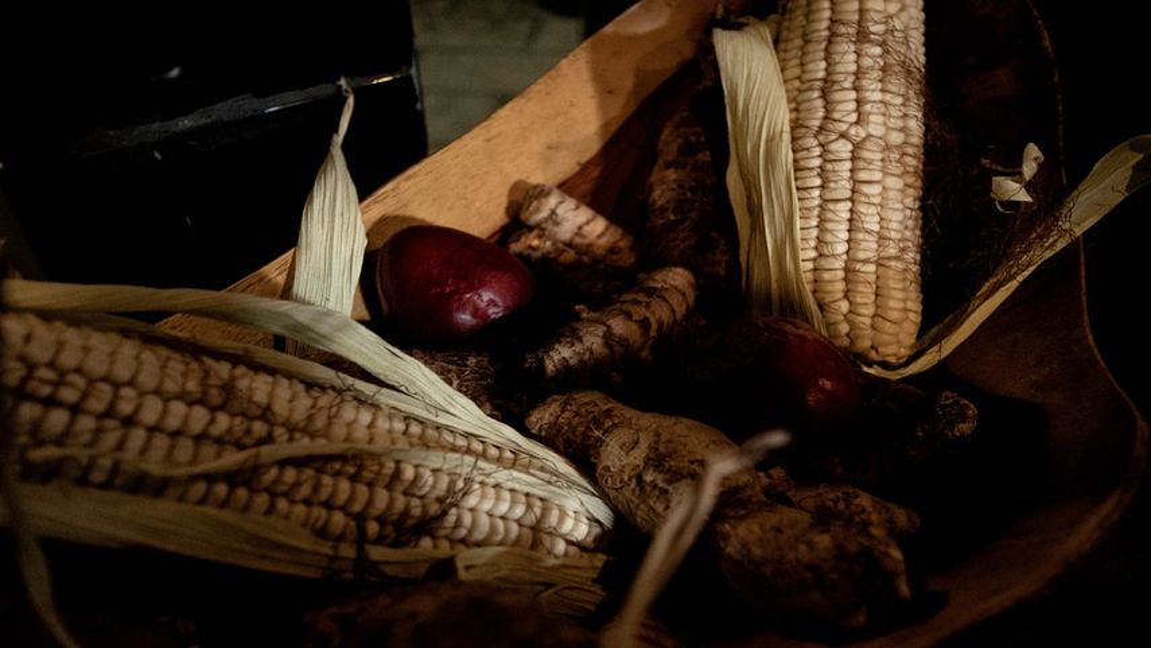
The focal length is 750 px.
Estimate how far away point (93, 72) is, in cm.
29.2
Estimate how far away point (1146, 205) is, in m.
0.281
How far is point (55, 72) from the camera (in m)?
0.286
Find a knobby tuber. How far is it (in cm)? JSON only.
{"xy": [742, 515], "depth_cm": 19.0}
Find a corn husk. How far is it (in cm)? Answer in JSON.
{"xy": [763, 175], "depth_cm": 28.1}
